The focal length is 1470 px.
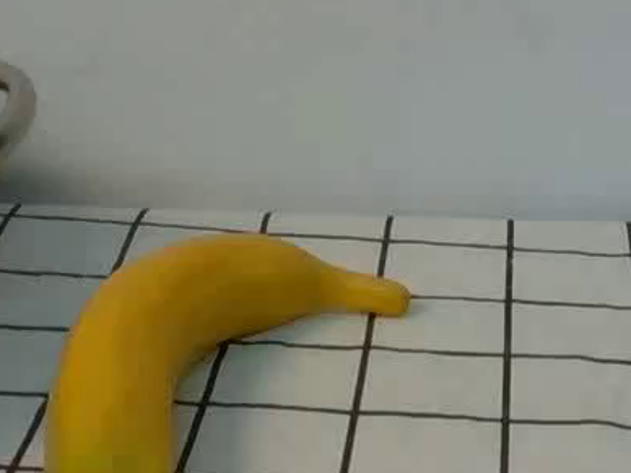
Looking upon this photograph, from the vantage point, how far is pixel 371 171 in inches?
23.24

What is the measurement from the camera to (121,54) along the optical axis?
0.579 m

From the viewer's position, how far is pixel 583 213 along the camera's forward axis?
0.589m

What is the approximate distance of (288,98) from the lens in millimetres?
580

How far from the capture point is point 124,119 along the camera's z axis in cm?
59.1

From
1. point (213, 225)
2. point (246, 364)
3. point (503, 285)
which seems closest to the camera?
point (246, 364)

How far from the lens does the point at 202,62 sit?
577mm

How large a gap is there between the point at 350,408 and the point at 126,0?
0.625ft

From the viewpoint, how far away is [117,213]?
1.948 feet

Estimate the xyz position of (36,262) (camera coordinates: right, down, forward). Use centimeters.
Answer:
(-10.1, 1.0, 55.8)

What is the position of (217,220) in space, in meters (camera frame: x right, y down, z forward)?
(-0.038, -0.006, 0.590)

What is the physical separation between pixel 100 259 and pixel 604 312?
187mm

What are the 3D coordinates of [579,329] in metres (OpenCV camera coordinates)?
(0.092, 0.032, 0.509)

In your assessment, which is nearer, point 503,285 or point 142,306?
point 142,306

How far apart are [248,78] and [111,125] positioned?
5.8cm

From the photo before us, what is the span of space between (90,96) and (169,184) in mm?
45

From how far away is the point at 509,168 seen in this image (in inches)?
22.96

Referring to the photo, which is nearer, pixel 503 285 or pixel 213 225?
pixel 503 285

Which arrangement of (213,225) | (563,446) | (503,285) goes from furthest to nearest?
1. (213,225)
2. (503,285)
3. (563,446)

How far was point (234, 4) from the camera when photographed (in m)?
0.565

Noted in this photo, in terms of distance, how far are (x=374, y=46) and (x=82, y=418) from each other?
0.713ft

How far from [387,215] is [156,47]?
109 millimetres

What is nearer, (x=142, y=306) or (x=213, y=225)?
(x=142, y=306)
